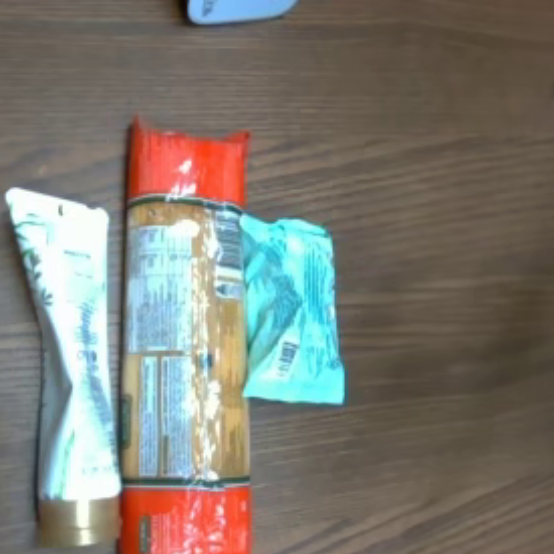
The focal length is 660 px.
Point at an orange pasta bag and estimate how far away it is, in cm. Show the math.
Position in the image: (184, 409)
Edge pixels: (123, 354), (244, 354)
Span in pixels = 244 - 123 = 121 px
Actual span: about 7.8 cm
Depth = focal length * actual span / span in pixels = 660 * 7.8 / 121 = 42.5 cm
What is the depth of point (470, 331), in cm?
52.0
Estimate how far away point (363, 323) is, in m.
0.493
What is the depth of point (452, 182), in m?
0.533
